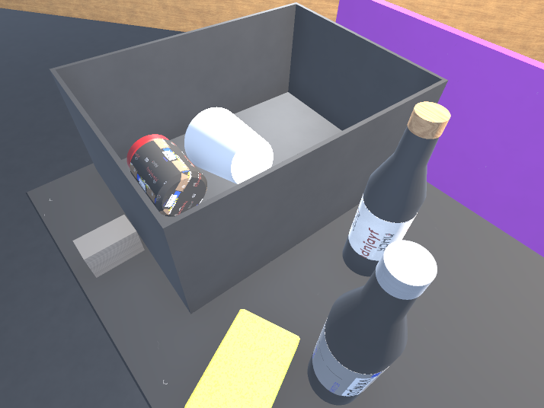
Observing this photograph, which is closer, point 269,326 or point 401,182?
point 401,182

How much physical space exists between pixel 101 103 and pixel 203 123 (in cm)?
16.1

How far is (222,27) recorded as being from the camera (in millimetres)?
534

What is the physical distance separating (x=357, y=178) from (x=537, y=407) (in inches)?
12.26

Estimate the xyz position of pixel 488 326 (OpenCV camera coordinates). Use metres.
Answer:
(0.257, 0.146, 0.417)

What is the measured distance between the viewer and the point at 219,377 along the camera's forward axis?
343mm

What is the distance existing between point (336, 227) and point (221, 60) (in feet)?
1.074

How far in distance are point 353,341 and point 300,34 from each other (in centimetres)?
54.2

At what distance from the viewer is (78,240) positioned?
41.8 cm

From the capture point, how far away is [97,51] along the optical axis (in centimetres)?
245.6

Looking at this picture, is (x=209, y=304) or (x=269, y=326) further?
(x=209, y=304)

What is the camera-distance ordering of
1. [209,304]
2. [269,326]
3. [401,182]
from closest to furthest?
[401,182]
[269,326]
[209,304]

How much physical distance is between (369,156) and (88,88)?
0.381 metres

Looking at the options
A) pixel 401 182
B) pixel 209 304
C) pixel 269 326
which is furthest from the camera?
pixel 209 304

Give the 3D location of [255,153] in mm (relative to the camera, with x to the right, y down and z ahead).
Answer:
(-20, -62, 427)

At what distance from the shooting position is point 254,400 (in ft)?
1.089

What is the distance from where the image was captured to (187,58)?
529mm

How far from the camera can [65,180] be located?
1.764ft

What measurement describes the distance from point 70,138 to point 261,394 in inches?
75.46

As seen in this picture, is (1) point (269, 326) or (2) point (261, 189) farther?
(1) point (269, 326)

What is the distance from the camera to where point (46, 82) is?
7.143ft

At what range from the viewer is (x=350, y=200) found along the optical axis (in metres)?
0.503

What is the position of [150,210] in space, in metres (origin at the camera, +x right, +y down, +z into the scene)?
(-0.102, 0.005, 0.292)
